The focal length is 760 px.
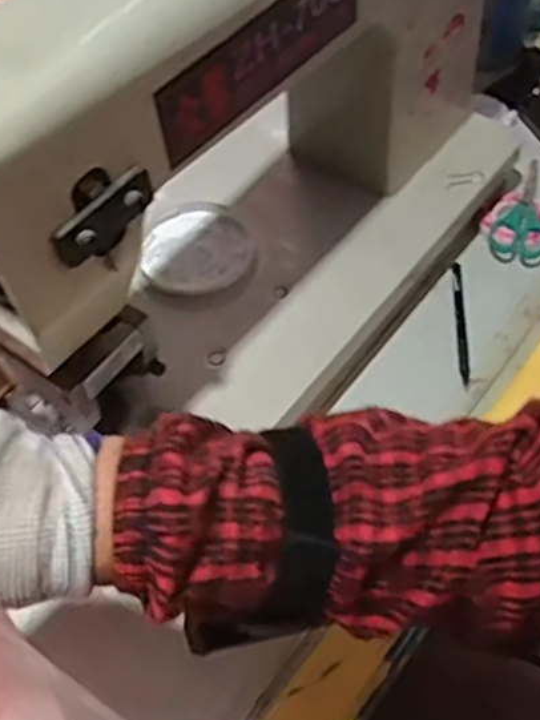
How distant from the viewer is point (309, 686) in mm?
455

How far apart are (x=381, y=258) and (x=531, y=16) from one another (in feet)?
1.40

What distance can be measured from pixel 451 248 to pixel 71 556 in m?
0.48

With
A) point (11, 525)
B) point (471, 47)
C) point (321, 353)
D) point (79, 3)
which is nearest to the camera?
point (11, 525)

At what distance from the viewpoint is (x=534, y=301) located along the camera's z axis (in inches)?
25.07

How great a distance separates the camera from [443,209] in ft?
2.08

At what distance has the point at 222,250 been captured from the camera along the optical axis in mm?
617

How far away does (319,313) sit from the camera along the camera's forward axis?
566mm

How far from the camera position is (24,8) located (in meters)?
0.36

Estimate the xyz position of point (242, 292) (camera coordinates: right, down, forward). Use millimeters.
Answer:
(-20, -50, 595)

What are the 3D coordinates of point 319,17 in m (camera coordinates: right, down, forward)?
(0.029, -0.190, 0.458)

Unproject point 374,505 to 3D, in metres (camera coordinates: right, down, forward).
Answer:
(0.040, 0.055, 0.282)

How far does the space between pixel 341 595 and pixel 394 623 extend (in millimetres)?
29

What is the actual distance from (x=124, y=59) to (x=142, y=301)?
0.771ft

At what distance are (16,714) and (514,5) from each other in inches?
30.37

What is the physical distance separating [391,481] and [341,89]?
1.230 feet

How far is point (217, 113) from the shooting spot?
16.62 inches

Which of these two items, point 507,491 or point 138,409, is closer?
point 507,491

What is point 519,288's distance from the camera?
0.65 metres

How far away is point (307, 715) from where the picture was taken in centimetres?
45.2

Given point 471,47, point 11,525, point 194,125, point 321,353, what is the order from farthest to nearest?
1. point 471,47
2. point 321,353
3. point 194,125
4. point 11,525

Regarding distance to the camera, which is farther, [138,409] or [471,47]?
[471,47]

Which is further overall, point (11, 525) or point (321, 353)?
point (321, 353)
